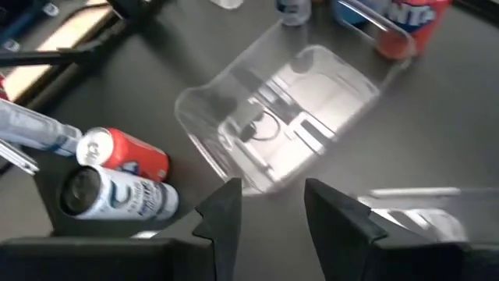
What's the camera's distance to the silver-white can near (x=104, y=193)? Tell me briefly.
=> About 26.1 centimeters from the camera.
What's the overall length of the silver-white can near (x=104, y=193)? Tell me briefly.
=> Looks like 15.3 centimeters.
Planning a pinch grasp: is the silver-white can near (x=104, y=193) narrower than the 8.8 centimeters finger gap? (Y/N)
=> Y
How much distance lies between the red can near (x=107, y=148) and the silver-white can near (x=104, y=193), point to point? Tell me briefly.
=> roughly 7.4 centimeters
